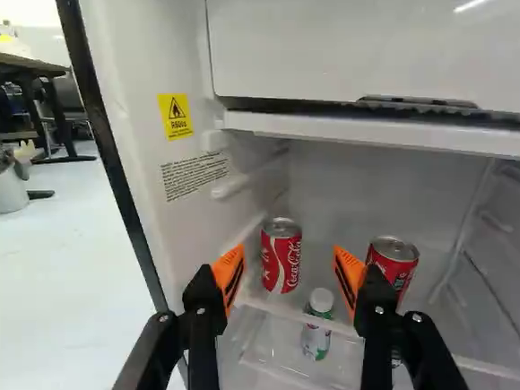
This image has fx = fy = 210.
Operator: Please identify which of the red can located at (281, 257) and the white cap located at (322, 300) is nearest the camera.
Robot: the red can
